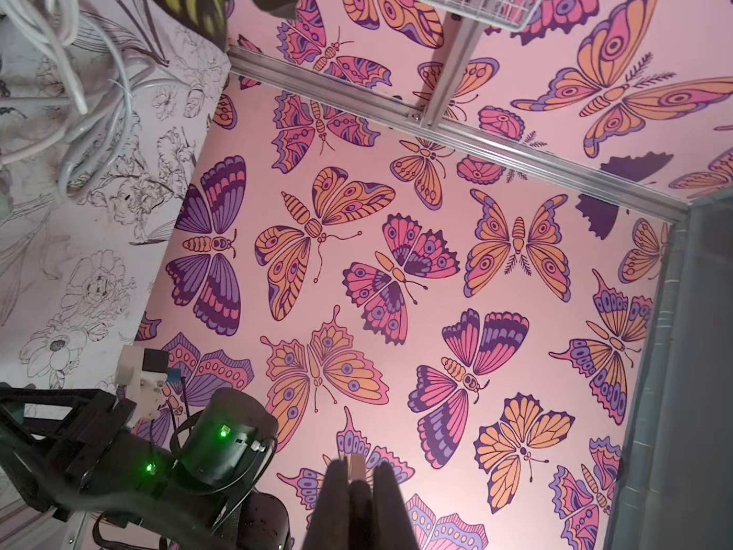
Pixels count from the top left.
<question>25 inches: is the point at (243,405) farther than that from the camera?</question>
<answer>no</answer>
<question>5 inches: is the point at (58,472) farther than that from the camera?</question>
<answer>yes</answer>
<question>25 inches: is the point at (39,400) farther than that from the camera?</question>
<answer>no</answer>
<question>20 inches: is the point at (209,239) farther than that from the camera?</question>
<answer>yes</answer>
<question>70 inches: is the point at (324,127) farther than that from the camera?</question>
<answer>no</answer>
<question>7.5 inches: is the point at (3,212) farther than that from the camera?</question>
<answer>yes</answer>
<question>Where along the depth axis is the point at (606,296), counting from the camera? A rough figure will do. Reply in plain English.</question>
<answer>Its depth is about 28 inches.</answer>
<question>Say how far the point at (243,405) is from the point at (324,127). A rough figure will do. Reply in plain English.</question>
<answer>Somewhere around 22 inches.</answer>
